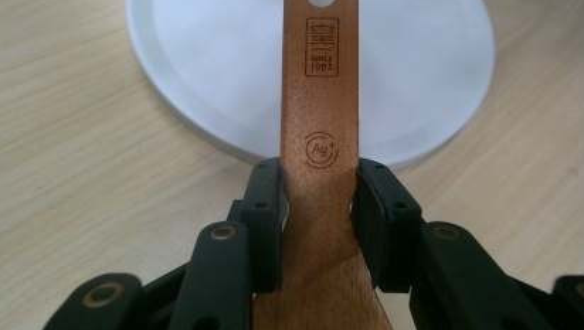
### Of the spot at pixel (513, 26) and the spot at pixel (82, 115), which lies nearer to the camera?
The spot at pixel (82, 115)

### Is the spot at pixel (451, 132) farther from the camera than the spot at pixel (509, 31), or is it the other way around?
The spot at pixel (509, 31)

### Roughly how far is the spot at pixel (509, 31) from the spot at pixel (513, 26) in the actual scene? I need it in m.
0.007 metres

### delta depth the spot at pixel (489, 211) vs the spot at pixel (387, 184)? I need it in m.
0.066 metres

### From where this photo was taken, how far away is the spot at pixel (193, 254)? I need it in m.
0.063 metres

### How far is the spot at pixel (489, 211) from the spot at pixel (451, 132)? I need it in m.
0.044 metres

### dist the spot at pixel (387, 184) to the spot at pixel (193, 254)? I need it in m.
0.054 metres

